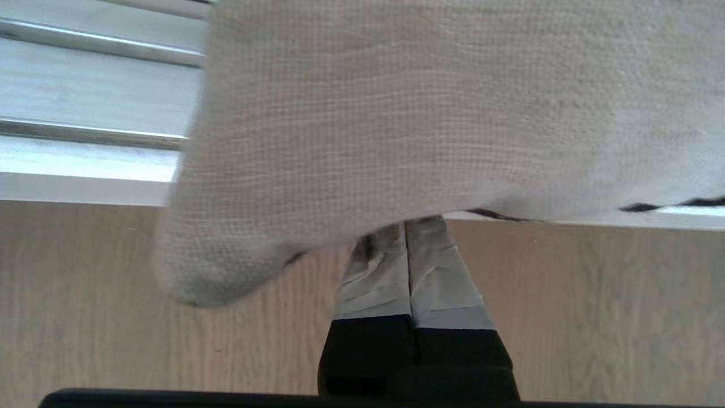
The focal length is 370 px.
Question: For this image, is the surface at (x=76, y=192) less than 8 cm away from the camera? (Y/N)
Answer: N

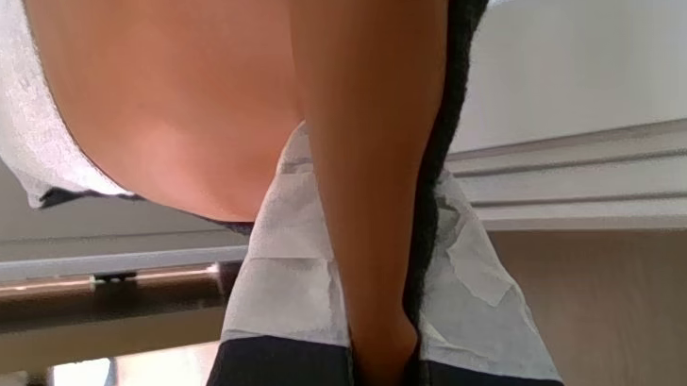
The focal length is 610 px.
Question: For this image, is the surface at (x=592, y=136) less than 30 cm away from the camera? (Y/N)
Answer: N

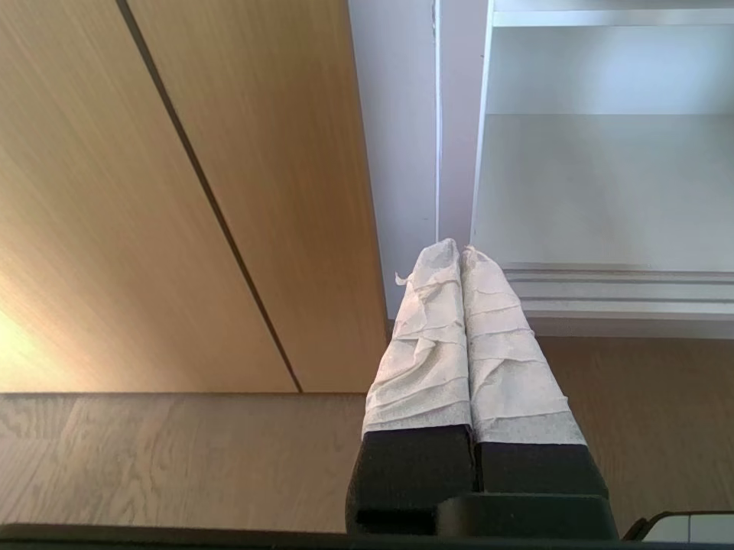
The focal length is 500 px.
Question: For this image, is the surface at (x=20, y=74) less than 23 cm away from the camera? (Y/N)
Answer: N

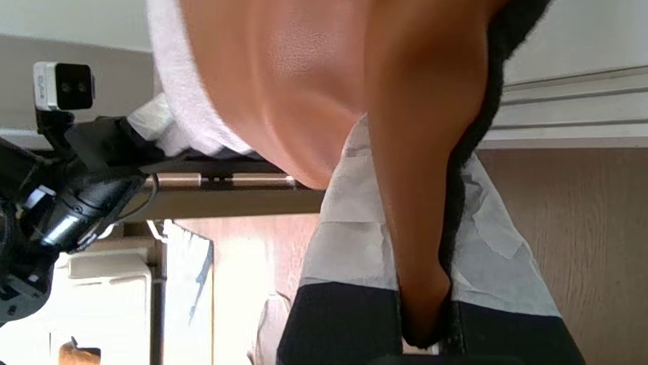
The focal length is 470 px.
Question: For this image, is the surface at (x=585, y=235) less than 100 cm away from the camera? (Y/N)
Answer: Y

